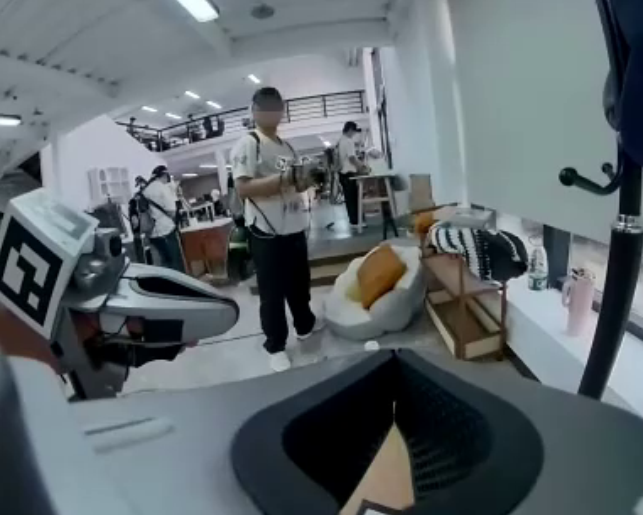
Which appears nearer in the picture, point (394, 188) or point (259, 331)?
point (259, 331)

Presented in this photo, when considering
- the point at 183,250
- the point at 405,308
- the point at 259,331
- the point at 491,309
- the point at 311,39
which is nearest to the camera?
the point at 491,309

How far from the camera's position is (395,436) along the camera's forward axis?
1.863ft

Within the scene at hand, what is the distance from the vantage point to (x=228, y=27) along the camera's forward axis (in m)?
2.223

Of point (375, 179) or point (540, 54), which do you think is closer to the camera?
point (540, 54)

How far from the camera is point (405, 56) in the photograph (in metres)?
2.013

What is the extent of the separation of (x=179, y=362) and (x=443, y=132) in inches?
105.78

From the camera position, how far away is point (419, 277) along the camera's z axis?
1573 mm

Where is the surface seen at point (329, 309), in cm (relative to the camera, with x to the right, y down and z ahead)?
(5.3, 37.8, 187.4)

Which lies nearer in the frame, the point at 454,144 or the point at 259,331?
the point at 454,144

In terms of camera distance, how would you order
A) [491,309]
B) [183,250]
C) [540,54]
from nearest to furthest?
[540,54], [491,309], [183,250]

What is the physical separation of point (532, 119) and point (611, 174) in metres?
0.925

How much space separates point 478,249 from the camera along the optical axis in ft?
3.118

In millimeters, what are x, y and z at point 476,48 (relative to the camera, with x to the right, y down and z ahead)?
(888, -1335, 1087)

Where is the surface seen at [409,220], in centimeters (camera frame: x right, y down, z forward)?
(83.5, -35.8, 234.3)

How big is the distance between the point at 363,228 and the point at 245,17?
115.17 inches

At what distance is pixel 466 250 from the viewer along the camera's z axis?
0.972 meters

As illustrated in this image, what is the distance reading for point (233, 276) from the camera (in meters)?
3.252

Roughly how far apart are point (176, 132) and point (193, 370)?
463.7cm

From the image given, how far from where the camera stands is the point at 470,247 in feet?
3.166

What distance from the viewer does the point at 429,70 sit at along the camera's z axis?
60.46 inches

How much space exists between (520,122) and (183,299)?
4.780 ft

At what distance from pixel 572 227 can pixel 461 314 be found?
2.132ft
